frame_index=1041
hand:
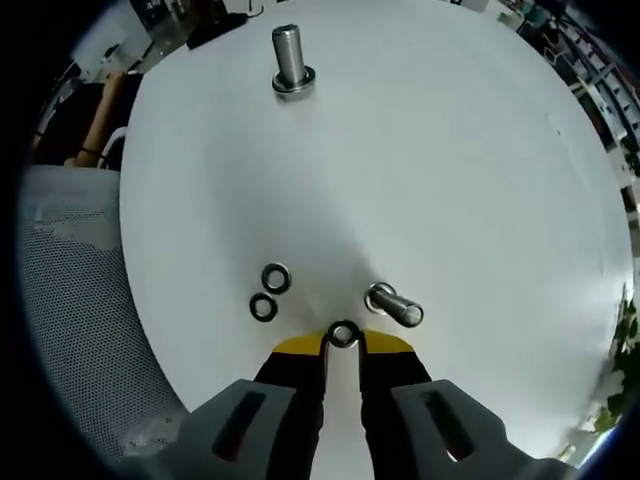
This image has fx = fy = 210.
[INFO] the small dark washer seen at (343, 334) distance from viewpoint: 118 mm
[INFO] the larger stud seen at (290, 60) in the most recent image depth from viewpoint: 107 mm
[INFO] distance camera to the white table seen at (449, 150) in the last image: 137 mm
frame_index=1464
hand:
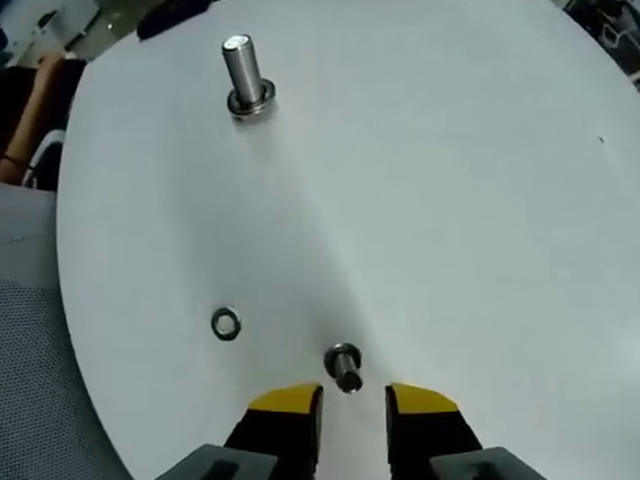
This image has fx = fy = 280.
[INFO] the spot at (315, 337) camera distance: 144 mm
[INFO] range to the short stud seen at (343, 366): 126 mm
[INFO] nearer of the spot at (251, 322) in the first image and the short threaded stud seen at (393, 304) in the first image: the short threaded stud seen at (393, 304) in the first image
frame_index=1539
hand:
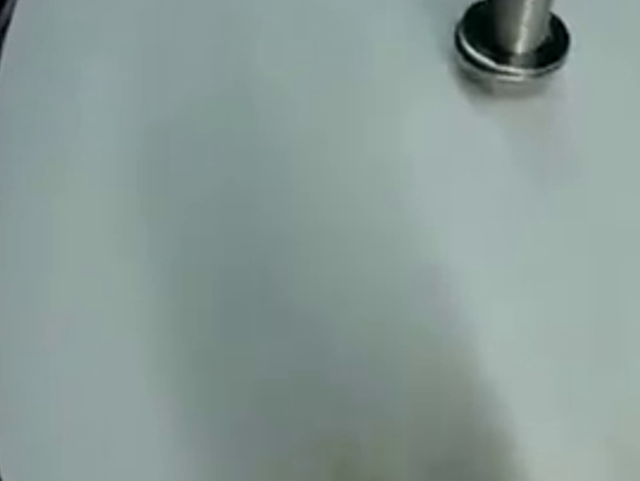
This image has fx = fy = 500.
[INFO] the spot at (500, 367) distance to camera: 117 mm
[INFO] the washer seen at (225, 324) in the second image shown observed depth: 147 mm
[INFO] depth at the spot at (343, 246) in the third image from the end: 126 mm
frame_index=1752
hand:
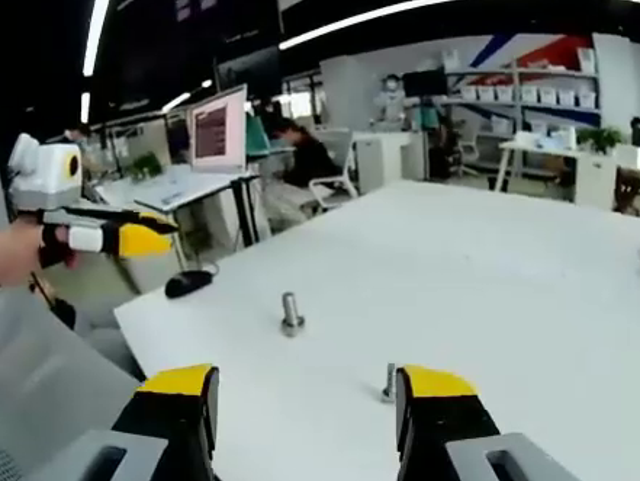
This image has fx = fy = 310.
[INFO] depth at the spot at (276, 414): 302 mm
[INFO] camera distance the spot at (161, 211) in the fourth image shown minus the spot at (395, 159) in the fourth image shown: -3037 mm
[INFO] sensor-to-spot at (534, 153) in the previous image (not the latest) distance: 138 mm
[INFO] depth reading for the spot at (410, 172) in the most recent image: 3928 mm
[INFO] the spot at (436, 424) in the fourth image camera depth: 68 mm
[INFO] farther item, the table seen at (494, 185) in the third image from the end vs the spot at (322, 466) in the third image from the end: the table seen at (494, 185) in the third image from the end
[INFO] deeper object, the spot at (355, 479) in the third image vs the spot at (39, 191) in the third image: the spot at (39, 191) in the third image
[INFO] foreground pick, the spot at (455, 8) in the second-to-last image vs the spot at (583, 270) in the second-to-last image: the spot at (583, 270) in the second-to-last image
